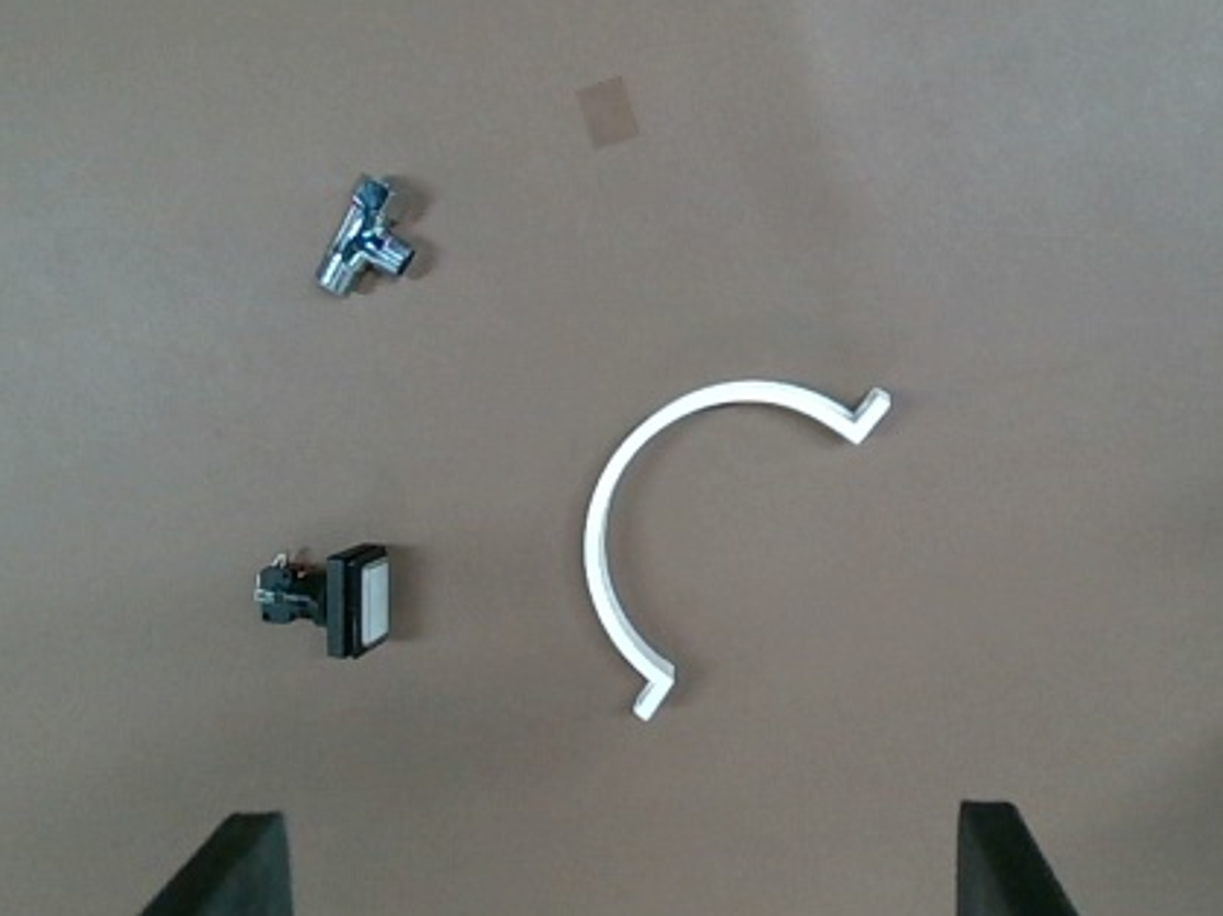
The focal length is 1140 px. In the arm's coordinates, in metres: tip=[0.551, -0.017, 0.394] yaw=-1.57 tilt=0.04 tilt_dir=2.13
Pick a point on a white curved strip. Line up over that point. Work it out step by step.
White curved strip: at (734, 392)
Going straight down, the gripper lands at: (706, 443)
Offset right in the image: about 0.014 m
Offset up in the image: about 0.026 m
Image right, in the arm's axes = (cos(yaw), sin(yaw)) = (cos(-1.57), sin(-1.57)) = (0.001, -1.000)
Image up, in the arm's axes = (-sin(yaw), cos(yaw)) = (1.000, 0.001)
Move = offset right * image right + offset up * image up = 0.014 * (0.001, -1.000) + 0.026 * (1.000, 0.001) = (0.026, -0.014) m
New position = tip + move = (0.551, -0.017) + (0.026, -0.014) = (0.577, -0.031) m
Length of the move = sqrt(0.026^2 + (-0.014)^2) = 0.030 m
Lined up before the move (within 0.02 m)? 0.030 >= 0.02, so no
